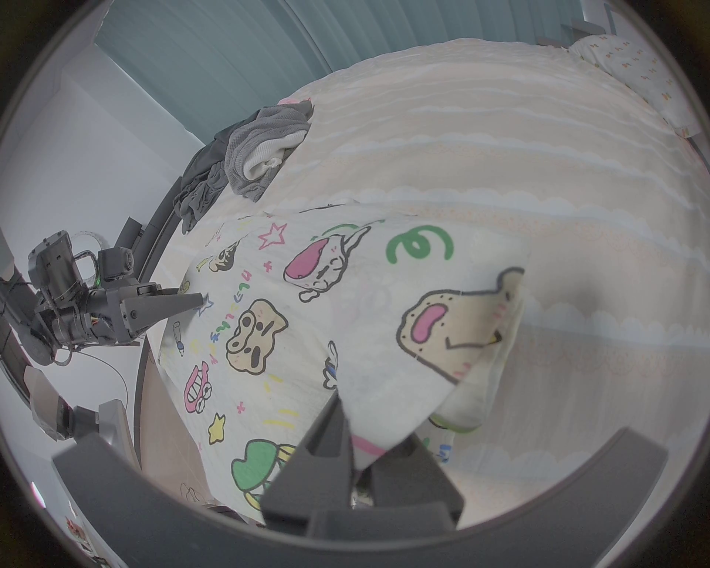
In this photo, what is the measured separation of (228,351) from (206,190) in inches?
20.78

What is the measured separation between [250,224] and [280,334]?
0.120 meters

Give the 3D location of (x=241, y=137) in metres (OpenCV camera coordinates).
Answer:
(-0.195, -0.254, 0.247)

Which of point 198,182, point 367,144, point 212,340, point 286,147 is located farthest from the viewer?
point 198,182

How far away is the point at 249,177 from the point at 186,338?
0.828 ft

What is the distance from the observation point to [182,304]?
0.415 ft

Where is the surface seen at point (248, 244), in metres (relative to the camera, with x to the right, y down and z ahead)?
(-0.085, -0.032, 0.140)

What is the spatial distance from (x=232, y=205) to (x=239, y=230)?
225 millimetres

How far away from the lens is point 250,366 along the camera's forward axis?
0.344 ft

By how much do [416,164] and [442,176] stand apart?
2.8 cm

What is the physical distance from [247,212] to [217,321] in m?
0.211

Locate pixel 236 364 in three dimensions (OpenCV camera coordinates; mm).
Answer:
(-78, 53, 110)

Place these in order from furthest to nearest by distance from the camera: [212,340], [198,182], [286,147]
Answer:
[198,182]
[286,147]
[212,340]

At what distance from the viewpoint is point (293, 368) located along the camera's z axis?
0.096 meters

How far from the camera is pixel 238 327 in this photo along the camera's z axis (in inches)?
4.67

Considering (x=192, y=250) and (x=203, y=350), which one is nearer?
(x=203, y=350)

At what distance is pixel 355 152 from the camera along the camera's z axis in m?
0.189

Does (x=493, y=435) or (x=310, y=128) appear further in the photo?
(x=310, y=128)

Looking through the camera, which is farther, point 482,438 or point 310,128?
point 310,128

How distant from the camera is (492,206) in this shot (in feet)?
0.347

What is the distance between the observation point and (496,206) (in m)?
0.104

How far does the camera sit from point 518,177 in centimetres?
10.3

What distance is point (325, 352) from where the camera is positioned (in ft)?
0.309
